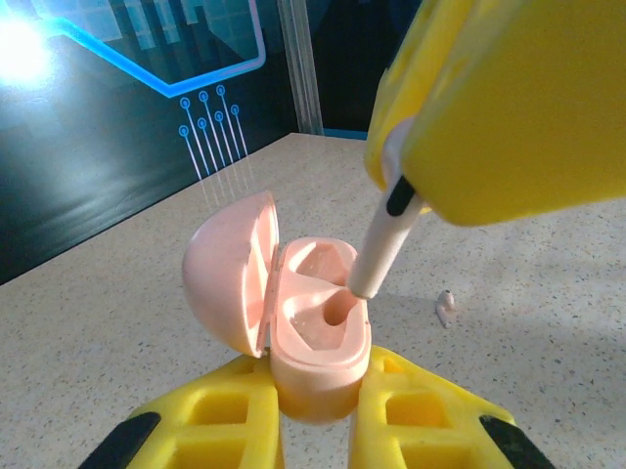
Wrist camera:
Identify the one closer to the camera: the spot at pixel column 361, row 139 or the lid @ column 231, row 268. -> The lid @ column 231, row 268
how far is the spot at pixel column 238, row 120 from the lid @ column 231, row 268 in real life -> 66.3 centimetres
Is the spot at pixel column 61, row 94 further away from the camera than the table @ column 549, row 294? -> Yes
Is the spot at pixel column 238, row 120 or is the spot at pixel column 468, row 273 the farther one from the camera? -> The spot at pixel column 238, row 120
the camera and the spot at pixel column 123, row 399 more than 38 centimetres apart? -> No
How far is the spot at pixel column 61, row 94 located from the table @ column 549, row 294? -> 57.9 centimetres
